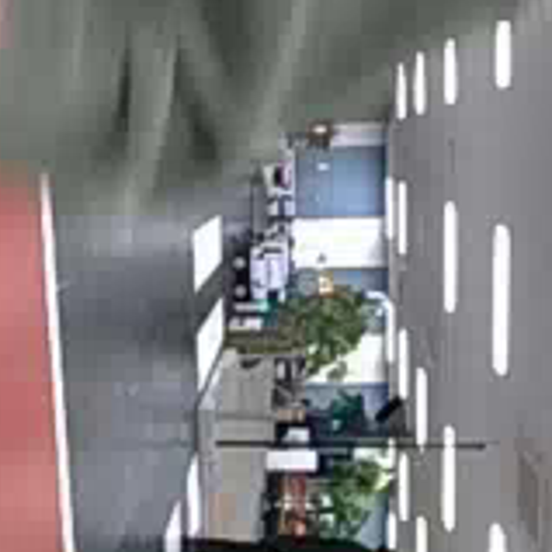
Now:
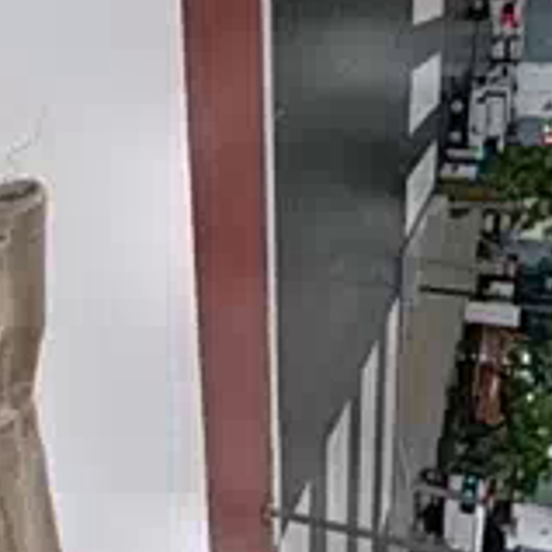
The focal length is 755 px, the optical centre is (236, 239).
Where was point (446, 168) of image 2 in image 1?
[233, 322]
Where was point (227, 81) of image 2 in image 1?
[7, 256]
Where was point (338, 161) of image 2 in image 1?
[125, 324]
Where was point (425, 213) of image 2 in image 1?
[217, 368]
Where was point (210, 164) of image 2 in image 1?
out of view
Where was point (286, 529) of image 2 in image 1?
out of view
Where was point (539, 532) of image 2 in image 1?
out of view
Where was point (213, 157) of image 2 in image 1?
out of view
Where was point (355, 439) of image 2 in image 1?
out of view
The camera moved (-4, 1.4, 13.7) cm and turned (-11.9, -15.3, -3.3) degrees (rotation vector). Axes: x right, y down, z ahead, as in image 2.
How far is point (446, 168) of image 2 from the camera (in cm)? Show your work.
Match in image 1: (233, 322)
Lens distortion: small
Corrected for the turn = (233, 322) rotated by (11.9, 15.3, 3.3) degrees = (439, 170)
Disparity in x = 439 - 446 = -7 px, too small to triangulate
Estimated depth: about 914.9 cm
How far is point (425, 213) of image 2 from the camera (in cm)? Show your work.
Match in image 1: (217, 368)
Lens distortion: small
Corrected for the turn = (217, 368) rotated by (11.9, 15.3, 3.3) degrees = (419, 215)
Disparity in x = 419 - 425 = -6 px, too small to triangulate
Estimated depth: about 767.2 cm
